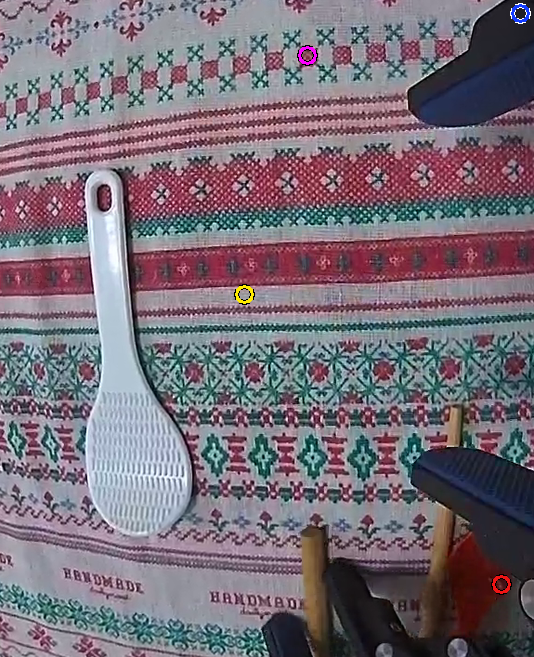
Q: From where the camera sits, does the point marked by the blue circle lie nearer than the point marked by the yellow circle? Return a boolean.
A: True
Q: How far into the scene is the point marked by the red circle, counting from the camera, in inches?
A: Depth: 7.6 inches.
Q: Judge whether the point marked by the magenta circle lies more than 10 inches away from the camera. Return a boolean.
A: False
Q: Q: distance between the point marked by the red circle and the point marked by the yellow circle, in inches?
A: About 5.8 inches, straight-line.
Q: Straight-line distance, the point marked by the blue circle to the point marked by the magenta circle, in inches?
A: About 4.3 inches.
